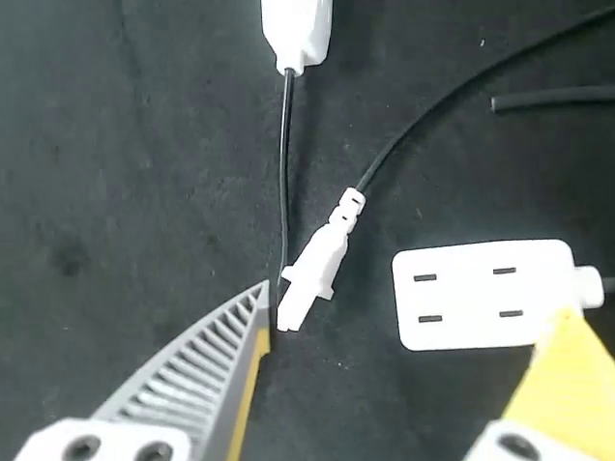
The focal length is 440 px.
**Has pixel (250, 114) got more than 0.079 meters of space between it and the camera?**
yes

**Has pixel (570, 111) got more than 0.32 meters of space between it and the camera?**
no

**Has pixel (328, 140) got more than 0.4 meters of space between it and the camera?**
no

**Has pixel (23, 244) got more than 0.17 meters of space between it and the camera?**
yes

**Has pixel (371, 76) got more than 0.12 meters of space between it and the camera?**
yes

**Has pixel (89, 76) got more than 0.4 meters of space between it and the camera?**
no

